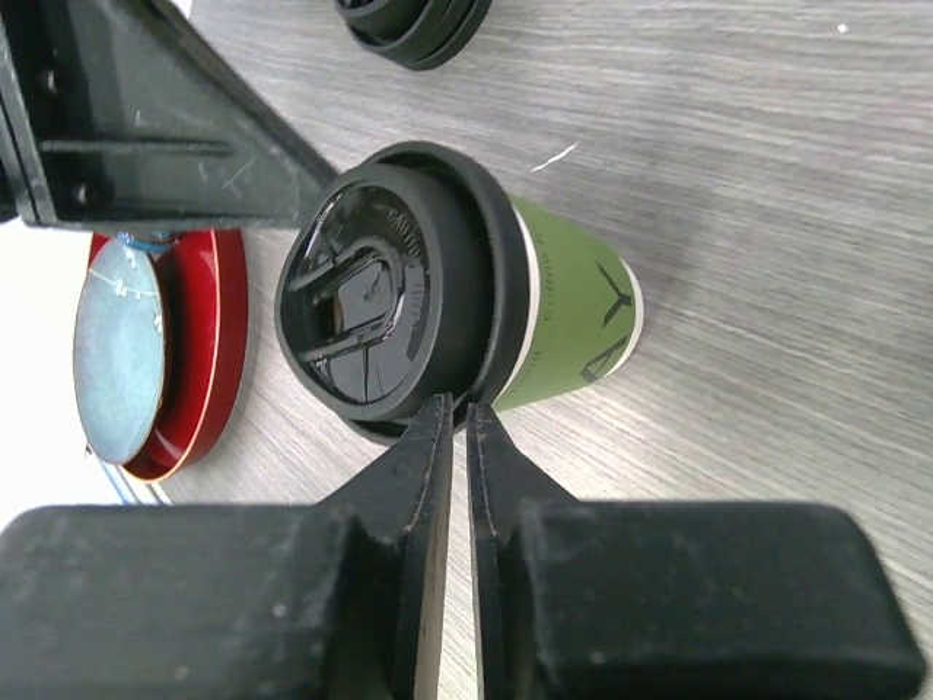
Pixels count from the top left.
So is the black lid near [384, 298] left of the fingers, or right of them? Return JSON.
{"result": "left"}
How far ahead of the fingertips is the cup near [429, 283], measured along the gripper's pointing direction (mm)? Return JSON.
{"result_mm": 20}
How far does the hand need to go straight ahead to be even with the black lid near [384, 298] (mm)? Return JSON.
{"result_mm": 25}
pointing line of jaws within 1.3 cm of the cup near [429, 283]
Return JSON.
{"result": false}
